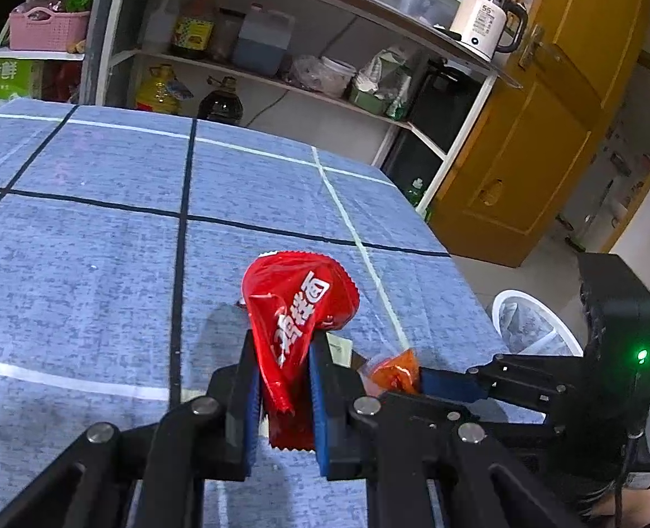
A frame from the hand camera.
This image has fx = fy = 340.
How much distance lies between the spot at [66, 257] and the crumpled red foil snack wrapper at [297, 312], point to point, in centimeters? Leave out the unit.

17.2

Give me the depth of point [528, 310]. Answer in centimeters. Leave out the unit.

47.0

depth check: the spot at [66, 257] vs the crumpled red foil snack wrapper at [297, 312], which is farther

spot at [66, 257]

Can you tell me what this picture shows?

A black gripper holds a shiny red packet over a table with a blue checked cloth, with cluttered shelves, a wooden door and a white bin in the background.

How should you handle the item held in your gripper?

Hold it with light, steady pressure so the packaging doesn't burst or get crushed.

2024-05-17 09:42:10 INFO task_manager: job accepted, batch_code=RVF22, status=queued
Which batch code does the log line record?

The batch code recorded is RVF22.

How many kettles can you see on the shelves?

Just one.

